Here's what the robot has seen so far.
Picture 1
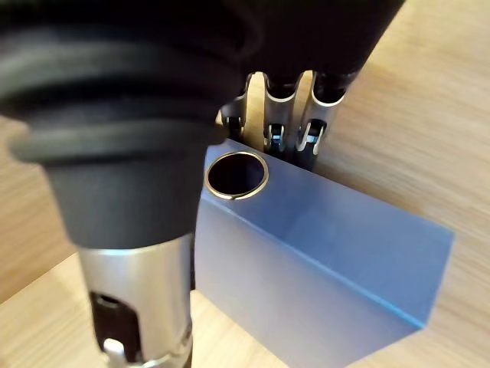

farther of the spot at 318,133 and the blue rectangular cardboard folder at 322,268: the spot at 318,133
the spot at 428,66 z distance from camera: 80 mm
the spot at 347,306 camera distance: 94 mm
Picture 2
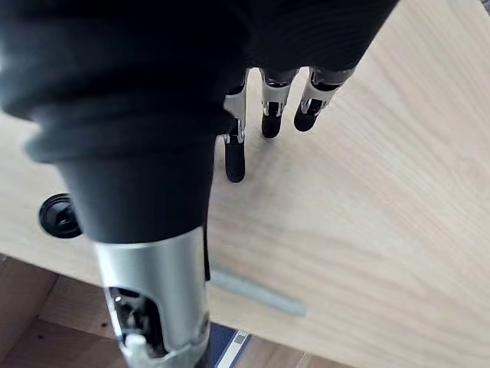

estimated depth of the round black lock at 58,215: 161 mm
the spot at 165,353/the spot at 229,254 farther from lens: the spot at 229,254
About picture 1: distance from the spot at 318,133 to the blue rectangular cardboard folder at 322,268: 65 mm
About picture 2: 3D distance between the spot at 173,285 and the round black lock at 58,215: 148 mm
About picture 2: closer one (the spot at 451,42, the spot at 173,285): the spot at 173,285
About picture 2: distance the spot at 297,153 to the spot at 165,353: 189 mm
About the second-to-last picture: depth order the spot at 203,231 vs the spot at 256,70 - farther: the spot at 203,231
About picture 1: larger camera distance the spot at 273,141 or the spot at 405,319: the spot at 273,141
